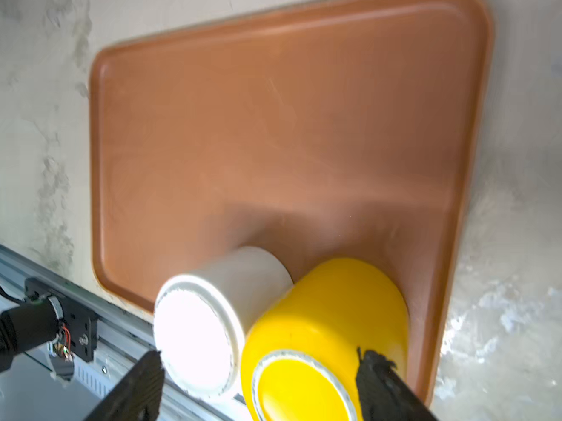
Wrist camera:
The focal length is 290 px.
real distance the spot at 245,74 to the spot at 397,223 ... 16 centimeters
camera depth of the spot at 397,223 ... 20 centimeters
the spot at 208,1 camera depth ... 25 centimeters
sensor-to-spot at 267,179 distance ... 24 centimeters
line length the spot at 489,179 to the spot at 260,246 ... 16 centimeters
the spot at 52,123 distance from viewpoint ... 39 centimeters
